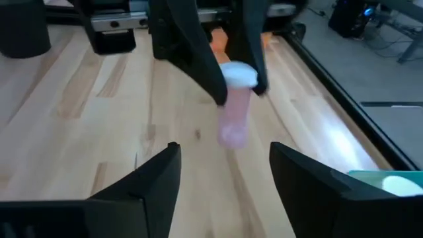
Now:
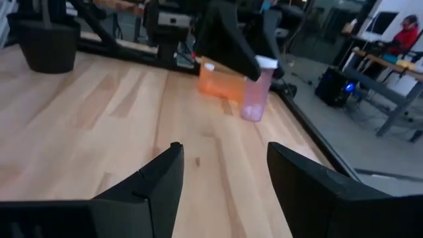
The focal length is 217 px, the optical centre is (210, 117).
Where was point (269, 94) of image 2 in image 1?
[273, 40]
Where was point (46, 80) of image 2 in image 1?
[24, 66]
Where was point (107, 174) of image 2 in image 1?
[102, 165]
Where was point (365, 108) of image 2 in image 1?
[387, 34]
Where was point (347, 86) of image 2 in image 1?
[366, 11]
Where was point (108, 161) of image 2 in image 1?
[101, 149]
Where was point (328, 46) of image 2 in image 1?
out of view
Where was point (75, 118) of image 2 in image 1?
[60, 105]
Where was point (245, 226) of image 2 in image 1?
[254, 198]
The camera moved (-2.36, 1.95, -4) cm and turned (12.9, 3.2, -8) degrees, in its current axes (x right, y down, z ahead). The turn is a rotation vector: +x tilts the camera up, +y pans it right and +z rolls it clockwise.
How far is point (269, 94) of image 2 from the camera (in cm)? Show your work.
Match in image 1: (273, 40)
Lens distortion: small
With the camera's turn undone = (273, 40) rotated by (-12.9, -3.2, 8) degrees = (264, 100)
Parallax in y = 100 − 94 = 6 px, too small to triangulate
Depth ≈ 66.8 cm
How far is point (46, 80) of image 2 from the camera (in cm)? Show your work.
Match in image 1: (24, 66)
Lens distortion: small
With the camera's turn undone = (24, 66) rotated by (-12.9, -3.2, 8) degrees = (16, 88)
Parallax in x = 16 − 46 = -30 px
Pixels from centre = 16 − 210 = -194 px
Depth = (focal length × move right − pixels from centre × move ahead) / parallax = (217 × (-2.36) − (-194) × (-4)) / (-30) = (-512.12 − 776) / (-30) = -1288.12 / (-30) = 42.9 cm
